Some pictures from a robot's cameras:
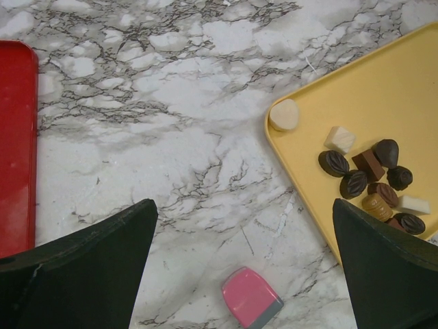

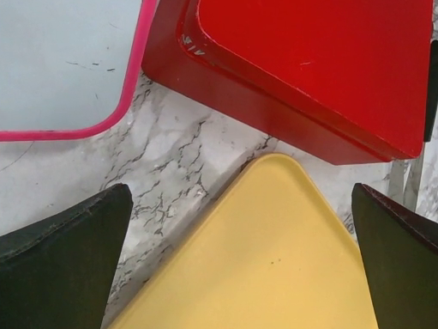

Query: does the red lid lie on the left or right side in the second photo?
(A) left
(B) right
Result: B
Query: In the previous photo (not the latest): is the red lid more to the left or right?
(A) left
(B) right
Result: A
